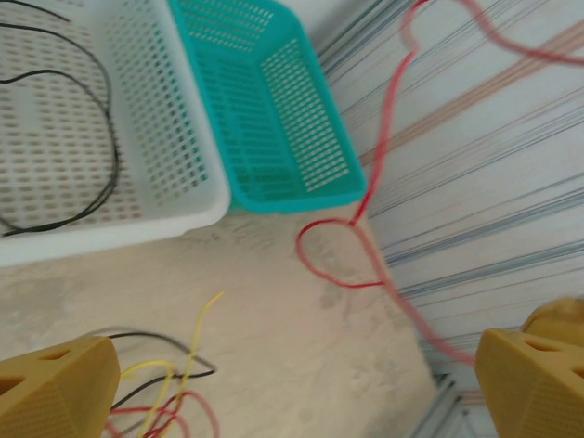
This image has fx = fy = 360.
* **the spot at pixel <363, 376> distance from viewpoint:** 555 millimetres
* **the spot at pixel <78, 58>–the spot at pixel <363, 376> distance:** 574 millimetres
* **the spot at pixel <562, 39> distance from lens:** 549 millimetres
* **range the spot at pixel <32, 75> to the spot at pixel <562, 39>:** 717 millimetres
